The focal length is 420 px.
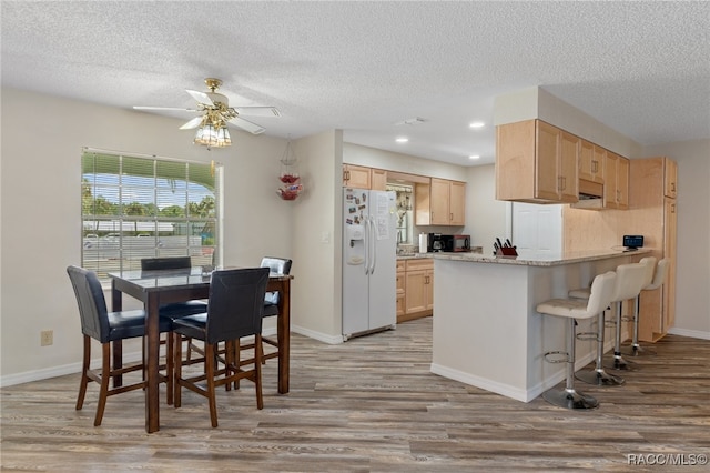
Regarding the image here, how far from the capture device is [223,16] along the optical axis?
217 cm

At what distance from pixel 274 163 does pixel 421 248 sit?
2898 millimetres

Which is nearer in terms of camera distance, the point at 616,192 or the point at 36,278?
the point at 36,278

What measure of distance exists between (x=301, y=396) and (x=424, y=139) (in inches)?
131

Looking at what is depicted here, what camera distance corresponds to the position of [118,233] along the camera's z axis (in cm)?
391

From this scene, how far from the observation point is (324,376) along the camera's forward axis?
3.50 metres

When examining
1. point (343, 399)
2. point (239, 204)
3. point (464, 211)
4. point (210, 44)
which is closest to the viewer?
point (210, 44)

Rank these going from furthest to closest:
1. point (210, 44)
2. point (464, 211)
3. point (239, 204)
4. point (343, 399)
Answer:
1. point (464, 211)
2. point (239, 204)
3. point (343, 399)
4. point (210, 44)

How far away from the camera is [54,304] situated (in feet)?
11.5

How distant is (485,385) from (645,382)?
1.37 metres

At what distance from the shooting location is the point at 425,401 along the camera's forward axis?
9.87ft

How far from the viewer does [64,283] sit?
3553 mm

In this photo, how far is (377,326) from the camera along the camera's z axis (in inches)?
197

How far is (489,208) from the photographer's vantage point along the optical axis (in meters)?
6.89

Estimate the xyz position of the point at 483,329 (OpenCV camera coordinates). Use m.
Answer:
(1.01, 0.73, 3.28)

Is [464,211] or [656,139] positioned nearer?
[656,139]

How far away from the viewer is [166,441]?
2.43 meters

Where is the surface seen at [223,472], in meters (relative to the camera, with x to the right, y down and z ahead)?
(-0.67, 1.21, 2.13)

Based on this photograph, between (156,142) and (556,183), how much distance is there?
144 inches

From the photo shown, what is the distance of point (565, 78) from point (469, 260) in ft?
4.86

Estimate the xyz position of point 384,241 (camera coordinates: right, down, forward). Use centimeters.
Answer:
(36, 6, 506)

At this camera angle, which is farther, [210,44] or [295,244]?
[295,244]

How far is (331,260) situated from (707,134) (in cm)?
453
